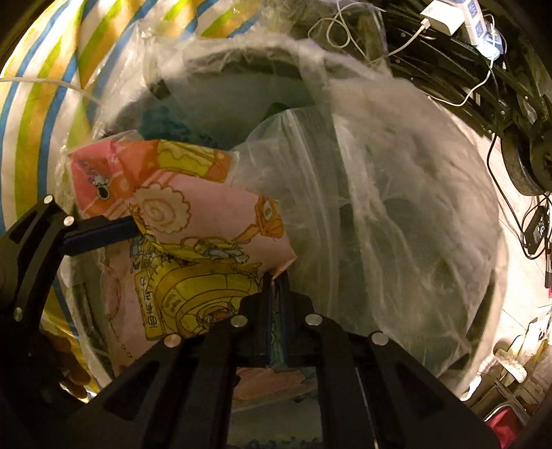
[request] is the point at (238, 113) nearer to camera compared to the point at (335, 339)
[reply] no
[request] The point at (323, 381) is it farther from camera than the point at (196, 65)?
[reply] no
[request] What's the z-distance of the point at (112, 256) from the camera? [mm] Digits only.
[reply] 110
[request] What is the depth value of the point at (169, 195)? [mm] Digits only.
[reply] 69
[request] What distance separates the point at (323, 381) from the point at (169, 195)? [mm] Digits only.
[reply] 79
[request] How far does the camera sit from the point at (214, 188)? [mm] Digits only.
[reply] 72
